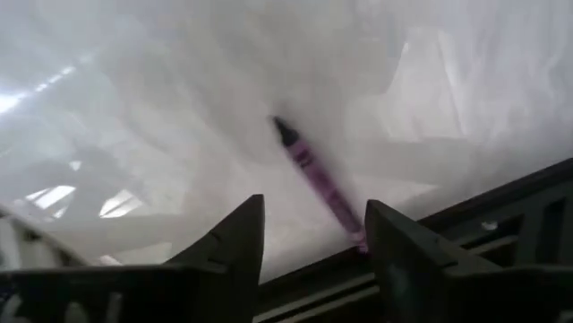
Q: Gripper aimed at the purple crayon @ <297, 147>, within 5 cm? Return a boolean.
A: True
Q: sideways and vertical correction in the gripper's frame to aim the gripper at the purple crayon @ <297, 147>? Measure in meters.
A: 0.007 m left, 0.023 m up.
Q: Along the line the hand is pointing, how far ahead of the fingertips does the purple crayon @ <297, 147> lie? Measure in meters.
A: ~0.009 m.
